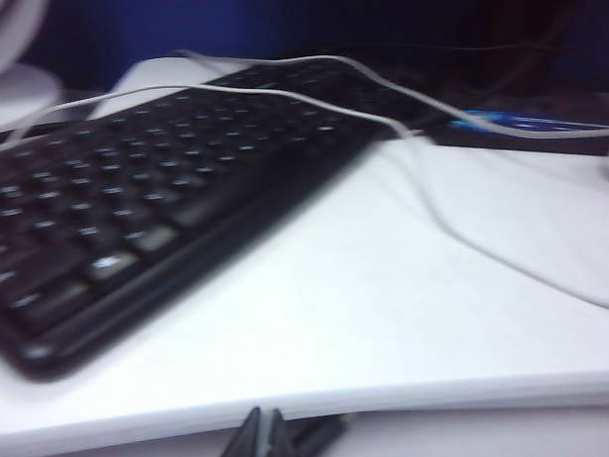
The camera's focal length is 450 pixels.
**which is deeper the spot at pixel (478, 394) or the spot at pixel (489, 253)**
The spot at pixel (489, 253) is further.

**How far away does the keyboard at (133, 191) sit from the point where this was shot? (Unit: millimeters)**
That's 228 mm.

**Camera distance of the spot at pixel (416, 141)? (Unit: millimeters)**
It's roughly 373 mm from the lens.

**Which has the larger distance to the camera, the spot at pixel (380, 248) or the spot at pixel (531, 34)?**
It would be the spot at pixel (531, 34).

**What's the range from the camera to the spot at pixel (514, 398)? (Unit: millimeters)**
Roughly 197 mm from the viewpoint.

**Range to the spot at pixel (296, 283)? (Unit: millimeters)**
Somewhere near 222 mm.

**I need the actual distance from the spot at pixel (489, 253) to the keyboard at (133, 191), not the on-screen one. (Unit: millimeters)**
It comes to 198 mm.

